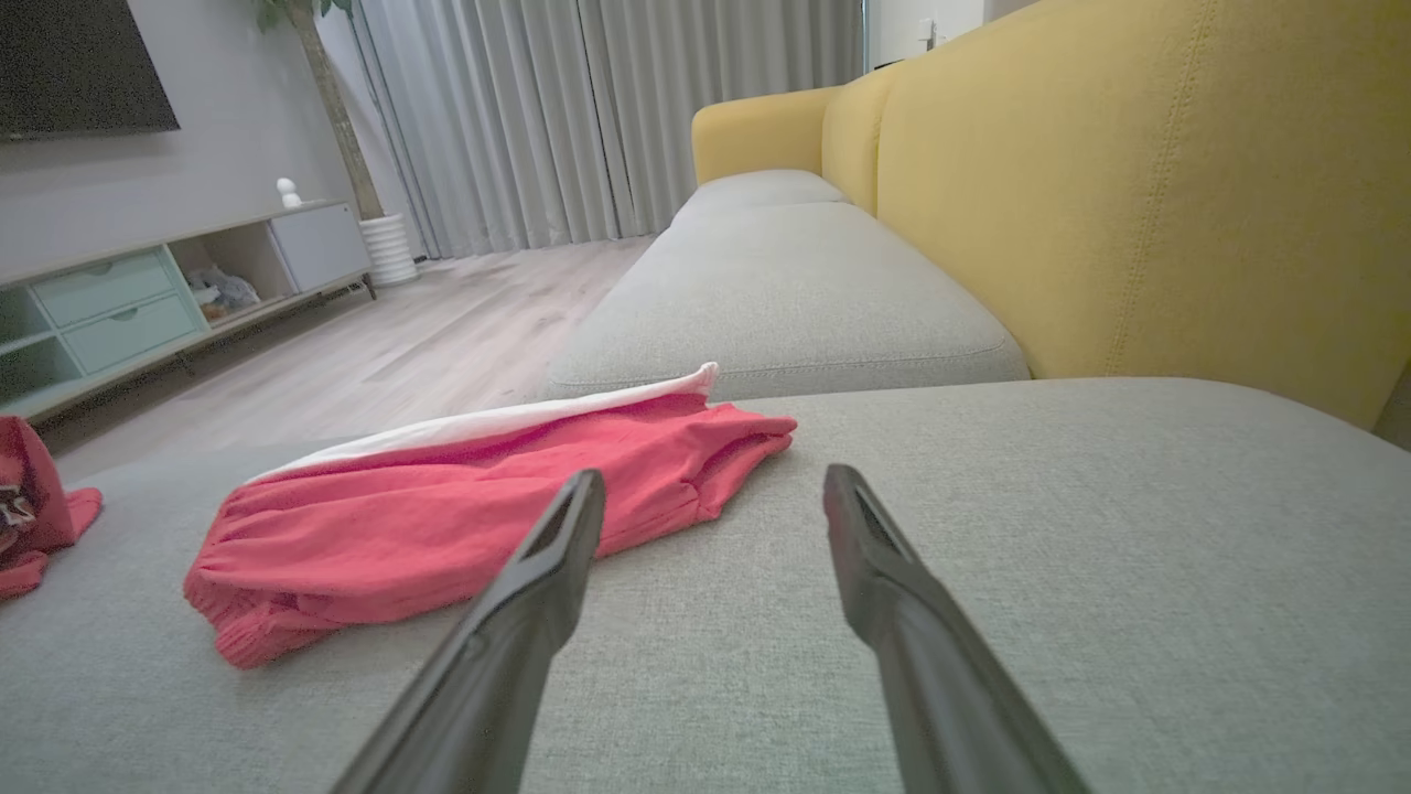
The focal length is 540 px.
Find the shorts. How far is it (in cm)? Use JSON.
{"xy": [475, 518], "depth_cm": 24.4}
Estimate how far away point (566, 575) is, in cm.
8.5
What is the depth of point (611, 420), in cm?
33.4
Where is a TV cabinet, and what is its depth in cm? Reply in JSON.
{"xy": [165, 288], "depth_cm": 179.6}
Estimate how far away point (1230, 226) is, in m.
0.426
